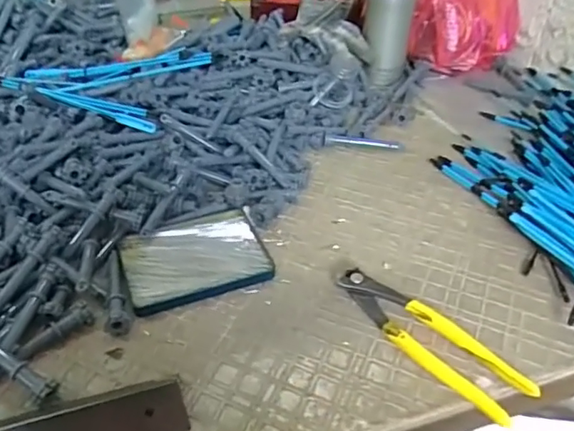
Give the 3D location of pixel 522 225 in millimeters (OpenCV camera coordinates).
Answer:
(220, 10, 506)

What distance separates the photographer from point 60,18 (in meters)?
0.75

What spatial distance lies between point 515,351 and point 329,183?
9.88 inches

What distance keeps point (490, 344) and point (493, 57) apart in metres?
0.53

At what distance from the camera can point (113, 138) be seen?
1.866ft

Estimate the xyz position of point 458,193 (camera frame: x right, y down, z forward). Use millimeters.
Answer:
(182, -24, 571)

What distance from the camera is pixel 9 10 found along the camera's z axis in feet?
2.25

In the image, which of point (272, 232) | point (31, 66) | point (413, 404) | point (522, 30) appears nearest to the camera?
point (413, 404)

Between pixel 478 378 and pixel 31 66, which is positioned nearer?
pixel 478 378

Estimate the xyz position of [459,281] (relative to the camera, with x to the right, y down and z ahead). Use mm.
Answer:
(151, 58, 472)

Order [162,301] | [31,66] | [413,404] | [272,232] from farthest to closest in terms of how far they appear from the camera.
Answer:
[31,66] > [272,232] > [162,301] > [413,404]

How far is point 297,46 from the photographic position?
2.432ft

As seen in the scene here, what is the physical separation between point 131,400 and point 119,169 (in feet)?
0.89

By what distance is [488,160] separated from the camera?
23.15 inches

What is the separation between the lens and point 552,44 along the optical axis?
29.59 inches

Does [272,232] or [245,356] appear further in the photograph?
[272,232]

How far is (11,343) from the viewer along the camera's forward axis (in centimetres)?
38.6

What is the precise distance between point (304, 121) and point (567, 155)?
0.932 feet

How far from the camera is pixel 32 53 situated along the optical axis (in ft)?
2.26

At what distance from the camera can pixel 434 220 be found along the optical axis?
1.760ft

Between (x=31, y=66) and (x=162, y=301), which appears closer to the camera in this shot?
(x=162, y=301)

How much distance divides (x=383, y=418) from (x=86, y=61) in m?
0.62

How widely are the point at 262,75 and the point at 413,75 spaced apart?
9.45 inches
